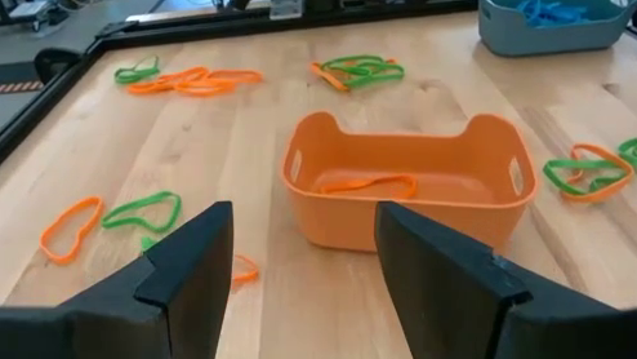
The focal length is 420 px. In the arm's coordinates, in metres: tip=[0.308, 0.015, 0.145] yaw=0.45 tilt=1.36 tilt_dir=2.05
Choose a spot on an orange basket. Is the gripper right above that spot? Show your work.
Orange basket: at (470, 169)
Spot straight below the gripper: below the image
Error right in the image ≈ 0.127 m
Error up in the image ≈ 0.182 m
Image right, in the arm's axes = (cos(yaw), sin(yaw)) = (cos(0.45), sin(0.45)) = (0.900, 0.435)
Image up, in the arm's axes = (-sin(yaw), cos(yaw)) = (-0.435, 0.900)
Move = error right × image right + error up × image up = 0.127 × (0.900, 0.435) + 0.182 × (-0.435, 0.900) = (0.035, 0.219) m
New position = tip + move = (0.308, 0.015) + (0.035, 0.219) = (0.343, 0.234) m
Distance to move = √(0.035² + 0.219²) = 0.222 m
Lined up (within 0.02 m)? 0.222 ≥ 0.02, so no
